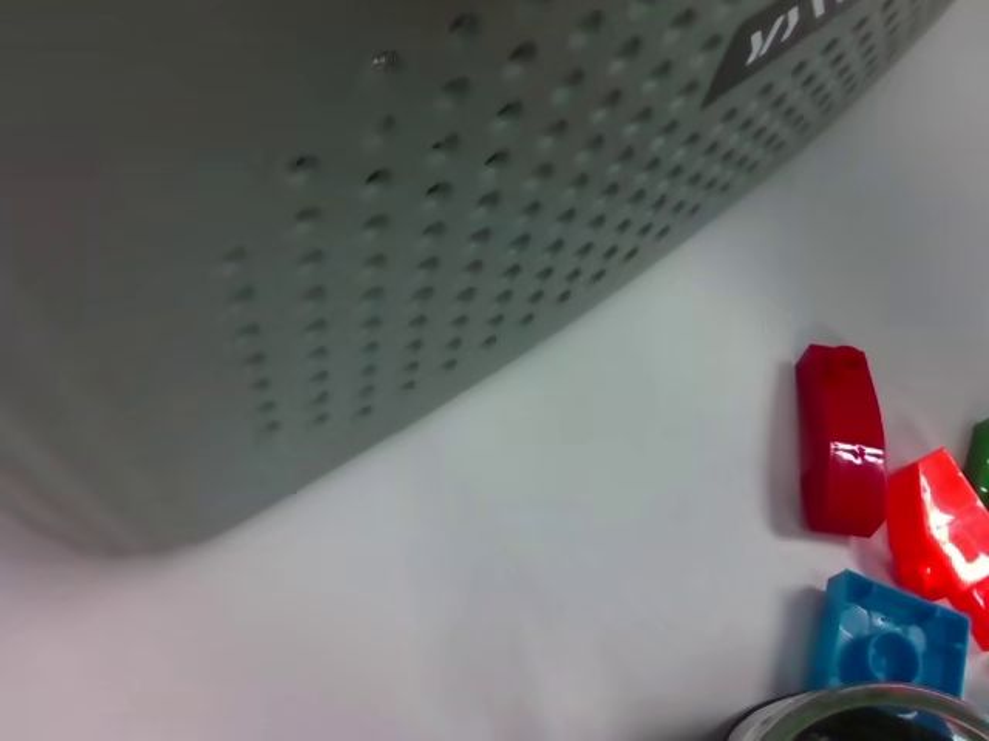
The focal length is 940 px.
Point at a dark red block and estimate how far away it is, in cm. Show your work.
Position in the image: (842, 443)
Edge pixels: (837, 348), (845, 535)
Size in pixels = sqrt((845 - 837)^2 + (535 - 348)^2) = 187 px
Actual size: about 4.8 cm
Depth = focal length * actual size / size in pixels = 940 * 4.8 / 187 = 24.1 cm
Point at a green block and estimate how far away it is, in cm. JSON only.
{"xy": [977, 462], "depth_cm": 24.3}
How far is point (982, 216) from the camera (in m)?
0.280
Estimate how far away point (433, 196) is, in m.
0.127
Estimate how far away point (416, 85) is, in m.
0.103
